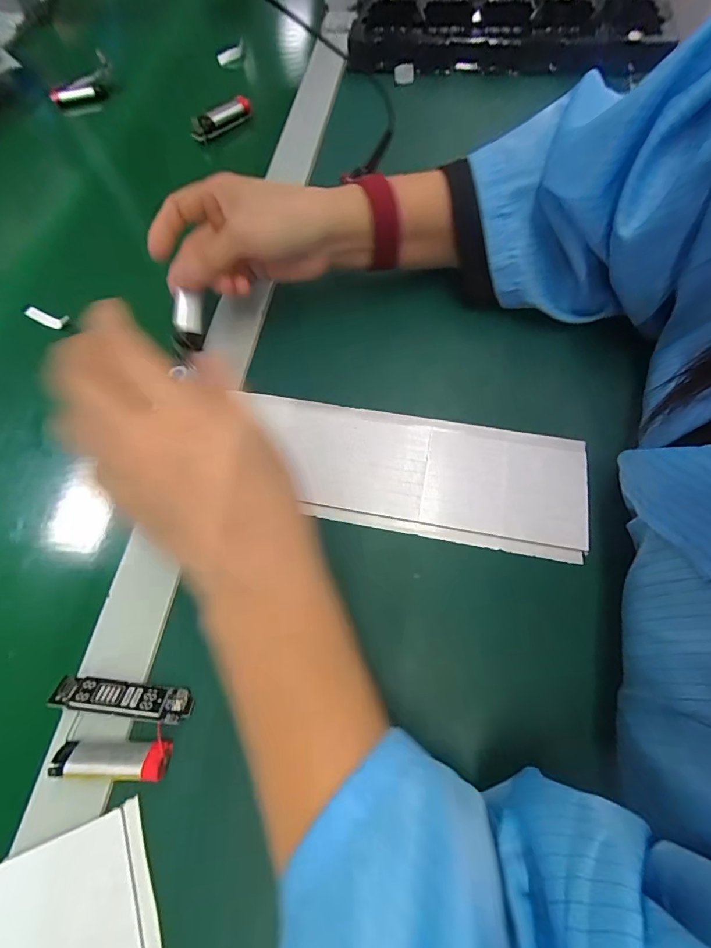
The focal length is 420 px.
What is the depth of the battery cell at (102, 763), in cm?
21.1
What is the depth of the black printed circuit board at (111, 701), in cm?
21.8
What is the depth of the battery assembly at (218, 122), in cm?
43.3
